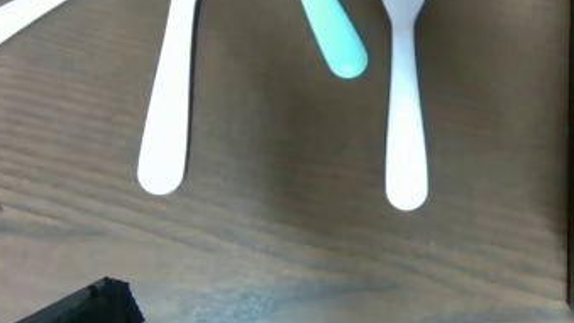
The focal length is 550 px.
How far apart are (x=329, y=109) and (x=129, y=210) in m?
0.112

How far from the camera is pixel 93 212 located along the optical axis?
0.294 m

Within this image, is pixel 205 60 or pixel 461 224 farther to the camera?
pixel 205 60

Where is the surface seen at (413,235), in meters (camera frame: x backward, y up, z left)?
(-0.282, -0.039, -0.066)

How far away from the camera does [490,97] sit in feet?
0.954

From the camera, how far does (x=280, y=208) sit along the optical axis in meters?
0.289

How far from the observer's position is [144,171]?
0.296 meters

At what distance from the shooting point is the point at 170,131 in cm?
29.8

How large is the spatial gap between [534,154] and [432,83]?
6.8 centimetres

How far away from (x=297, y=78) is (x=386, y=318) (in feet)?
0.436

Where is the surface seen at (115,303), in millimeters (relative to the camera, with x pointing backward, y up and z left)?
(-100, -24, 28)

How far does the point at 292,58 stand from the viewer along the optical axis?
0.300m

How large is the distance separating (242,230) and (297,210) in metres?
0.029

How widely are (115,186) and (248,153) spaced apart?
67mm

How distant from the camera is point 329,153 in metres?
0.291

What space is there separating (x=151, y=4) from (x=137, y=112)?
6.1 cm

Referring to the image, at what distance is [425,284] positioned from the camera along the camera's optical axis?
27.8cm

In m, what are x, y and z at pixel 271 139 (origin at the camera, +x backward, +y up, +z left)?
(-0.294, 0.012, 0.007)

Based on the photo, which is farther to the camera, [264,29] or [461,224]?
[264,29]

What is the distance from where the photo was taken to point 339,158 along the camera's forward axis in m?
0.291

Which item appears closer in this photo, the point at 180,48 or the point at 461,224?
the point at 461,224
